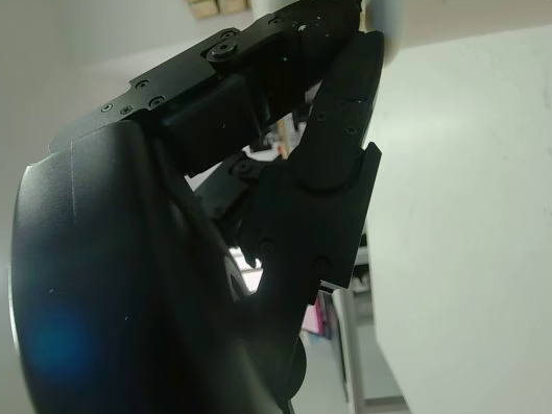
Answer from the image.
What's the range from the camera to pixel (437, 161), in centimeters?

It's roughly 36.2 cm from the lens.

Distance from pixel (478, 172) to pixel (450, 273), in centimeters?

Around 14.7 cm.

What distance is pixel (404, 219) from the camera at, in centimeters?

It's about 49.8 cm away.

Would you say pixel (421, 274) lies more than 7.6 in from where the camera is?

Yes.

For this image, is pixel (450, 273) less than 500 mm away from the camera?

Yes.

